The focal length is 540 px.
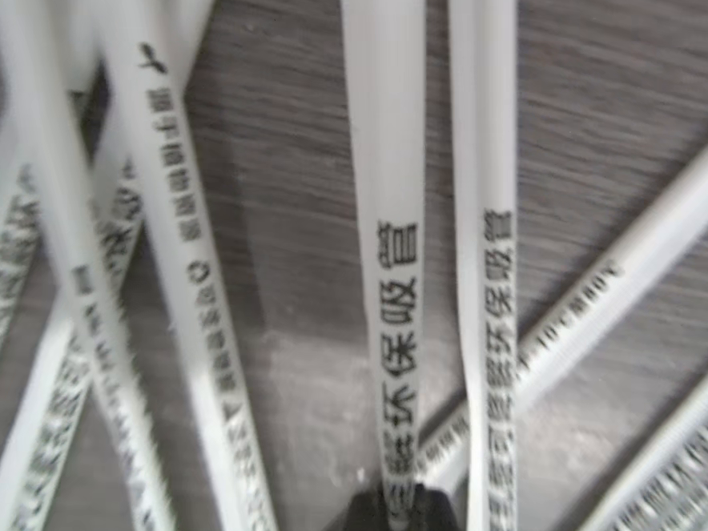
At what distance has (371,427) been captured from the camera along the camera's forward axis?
0.130 meters

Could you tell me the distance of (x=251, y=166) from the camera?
110mm

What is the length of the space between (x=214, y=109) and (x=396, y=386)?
0.061 meters

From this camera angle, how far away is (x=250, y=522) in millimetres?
128

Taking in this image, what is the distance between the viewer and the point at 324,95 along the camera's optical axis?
0.345 ft

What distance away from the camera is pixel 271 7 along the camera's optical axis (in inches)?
3.92

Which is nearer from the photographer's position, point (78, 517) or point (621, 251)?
point (621, 251)

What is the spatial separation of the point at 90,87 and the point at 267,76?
33 millimetres

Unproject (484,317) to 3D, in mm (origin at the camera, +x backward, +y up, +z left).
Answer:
(-114, -10, -28)

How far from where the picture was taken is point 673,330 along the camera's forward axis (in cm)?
12.2

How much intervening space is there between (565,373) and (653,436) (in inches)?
1.15

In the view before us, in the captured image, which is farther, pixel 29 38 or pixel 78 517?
pixel 78 517

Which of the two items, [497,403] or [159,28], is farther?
[497,403]

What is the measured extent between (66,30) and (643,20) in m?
0.109

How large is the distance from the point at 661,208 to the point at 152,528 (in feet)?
0.423

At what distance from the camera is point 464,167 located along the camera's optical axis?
0.105m

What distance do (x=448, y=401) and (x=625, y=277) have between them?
1.88 inches

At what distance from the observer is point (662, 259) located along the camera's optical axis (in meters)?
0.114

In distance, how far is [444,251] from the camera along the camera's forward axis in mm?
115

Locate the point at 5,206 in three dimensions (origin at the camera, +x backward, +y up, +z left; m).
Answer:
(-0.110, 0.011, 0.068)

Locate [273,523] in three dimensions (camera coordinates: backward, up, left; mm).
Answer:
(-133, -56, 18)
